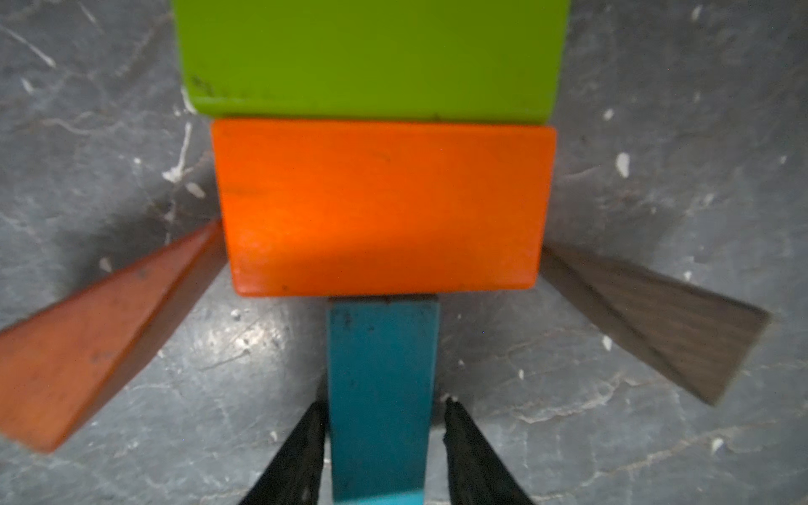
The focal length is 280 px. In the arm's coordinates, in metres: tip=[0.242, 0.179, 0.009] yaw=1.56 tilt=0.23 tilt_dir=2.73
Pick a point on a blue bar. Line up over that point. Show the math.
Blue bar: pixel (380, 372)
Where the gripper would land: (391, 414)
Offset right in the image ~ -0.004 m
Offset up in the image ~ 0.026 m
Image right, in the arm's axes = (cos(yaw), sin(yaw)) = (cos(1.56), sin(1.56)) = (0.011, 1.000)
Image up, in the arm's axes = (-sin(yaw), cos(yaw)) = (-1.000, 0.011)
Move = offset right * image right + offset up * image up = -0.004 * (0.011, 1.000) + 0.026 * (-1.000, 0.011) = (-0.026, -0.004) m
Goal = tip + move = (0.242, 0.179) + (-0.026, -0.004) = (0.216, 0.175) m
Distance to move = sqrt((-0.026)**2 + (-0.004)**2) = 0.026 m
Already lined up (within 0.02 m)? 0.026 >= 0.02, so no
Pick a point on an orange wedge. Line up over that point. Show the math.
Orange wedge: pixel (88, 349)
Where the gripper would land: (391, 414)
Offset right in the image ~ -0.061 m
Offset up in the image ~ 0.041 m
Image right, in the arm's axes = (cos(yaw), sin(yaw)) = (cos(1.56), sin(1.56)) = (0.011, 1.000)
Image up, in the arm's axes = (-sin(yaw), cos(yaw)) = (-1.000, 0.011)
Move = offset right * image right + offset up * image up = -0.061 * (0.011, 1.000) + 0.041 * (-1.000, 0.011) = (-0.042, -0.061) m
Goal = tip + move = (0.242, 0.179) + (-0.042, -0.061) = (0.200, 0.118) m
Distance to move = sqrt((-0.042)**2 + (-0.061)**2) = 0.074 m
Already lined up (within 0.02 m)? 0.074 >= 0.02, so no
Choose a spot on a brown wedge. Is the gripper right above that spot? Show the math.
Brown wedge: pixel (664, 319)
Where the gripper would land: (391, 414)
Offset right in the image ~ 0.060 m
Offset up in the image ~ 0.043 m
Image right, in the arm's axes = (cos(yaw), sin(yaw)) = (cos(1.56), sin(1.56)) = (0.011, 1.000)
Image up, in the arm's axes = (-sin(yaw), cos(yaw)) = (-1.000, 0.011)
Move = offset right * image right + offset up * image up = 0.060 * (0.011, 1.000) + 0.043 * (-1.000, 0.011) = (-0.042, 0.060) m
Goal = tip + move = (0.242, 0.179) + (-0.042, 0.060) = (0.200, 0.239) m
Distance to move = sqrt((-0.042)**2 + 0.060**2) = 0.073 m
Lined up (within 0.02 m)? 0.073 >= 0.02, so no
